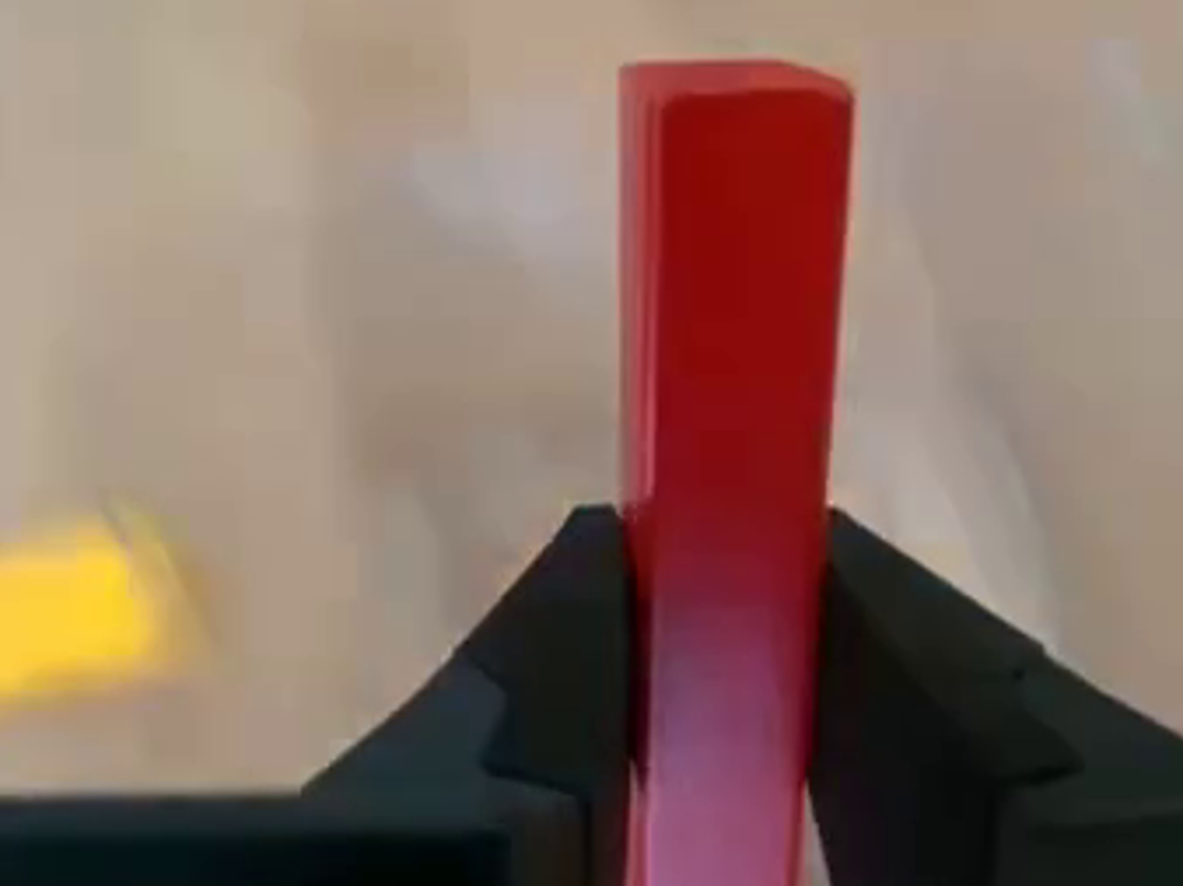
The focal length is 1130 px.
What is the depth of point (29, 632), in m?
0.242
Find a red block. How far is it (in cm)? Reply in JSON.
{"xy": [733, 124], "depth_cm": 7.6}
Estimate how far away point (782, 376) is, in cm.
8.2
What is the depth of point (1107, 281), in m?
0.256
